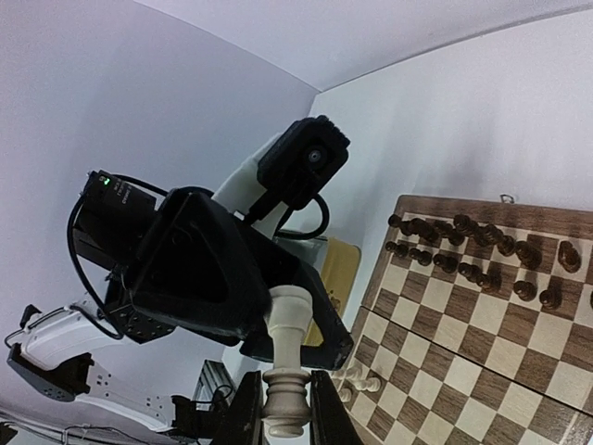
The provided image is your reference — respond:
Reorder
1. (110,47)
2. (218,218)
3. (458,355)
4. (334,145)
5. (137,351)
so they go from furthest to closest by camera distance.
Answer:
(137,351), (110,47), (458,355), (334,145), (218,218)

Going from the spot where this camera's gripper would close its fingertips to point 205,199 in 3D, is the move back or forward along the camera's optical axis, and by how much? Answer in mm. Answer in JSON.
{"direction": "forward", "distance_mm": 53}

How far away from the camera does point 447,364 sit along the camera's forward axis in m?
0.245

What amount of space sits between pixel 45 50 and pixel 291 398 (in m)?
0.797

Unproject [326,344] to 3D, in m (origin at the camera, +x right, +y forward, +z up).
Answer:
(0.017, 0.137, -0.055)

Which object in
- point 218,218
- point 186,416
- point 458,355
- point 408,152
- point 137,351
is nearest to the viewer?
point 218,218

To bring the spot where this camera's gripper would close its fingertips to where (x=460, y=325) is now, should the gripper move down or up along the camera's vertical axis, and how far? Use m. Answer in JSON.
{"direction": "down", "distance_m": 0.041}

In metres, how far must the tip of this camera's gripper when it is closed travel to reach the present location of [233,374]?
0.641

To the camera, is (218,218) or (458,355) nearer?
(218,218)

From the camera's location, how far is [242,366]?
631mm

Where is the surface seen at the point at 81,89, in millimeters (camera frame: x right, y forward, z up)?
(-447, 541, 285)

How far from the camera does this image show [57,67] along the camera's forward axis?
0.507 meters

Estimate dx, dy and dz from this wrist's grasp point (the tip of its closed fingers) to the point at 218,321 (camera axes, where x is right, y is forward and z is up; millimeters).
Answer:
(-25, 15, 17)

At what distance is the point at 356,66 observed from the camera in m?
0.608

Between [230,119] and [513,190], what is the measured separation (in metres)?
0.602

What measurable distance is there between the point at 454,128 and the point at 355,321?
27.2 cm

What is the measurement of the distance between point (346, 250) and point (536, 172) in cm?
26.0

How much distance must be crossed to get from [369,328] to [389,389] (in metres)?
0.078

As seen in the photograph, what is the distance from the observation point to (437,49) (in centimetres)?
41.7

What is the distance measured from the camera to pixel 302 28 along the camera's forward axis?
0.543 metres

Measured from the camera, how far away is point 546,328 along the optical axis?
17.9 cm

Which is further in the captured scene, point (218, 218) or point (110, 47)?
point (110, 47)

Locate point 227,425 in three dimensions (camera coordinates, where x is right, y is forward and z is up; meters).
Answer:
(-0.015, 0.064, -0.048)

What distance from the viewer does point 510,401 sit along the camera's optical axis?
180mm

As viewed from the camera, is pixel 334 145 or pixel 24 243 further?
pixel 24 243

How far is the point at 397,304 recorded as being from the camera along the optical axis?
0.323 meters

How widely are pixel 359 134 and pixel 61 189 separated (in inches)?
24.01
